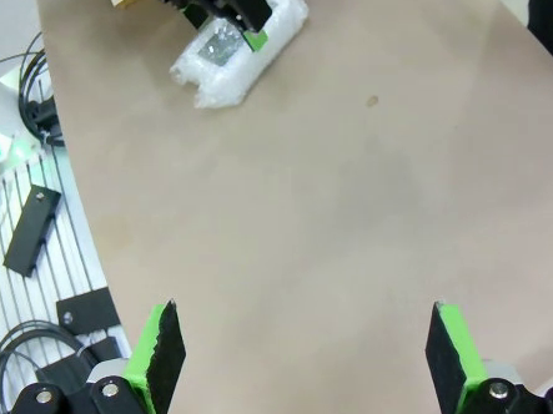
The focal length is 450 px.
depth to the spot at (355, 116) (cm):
48
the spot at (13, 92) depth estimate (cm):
70
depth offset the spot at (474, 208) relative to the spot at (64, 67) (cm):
-15
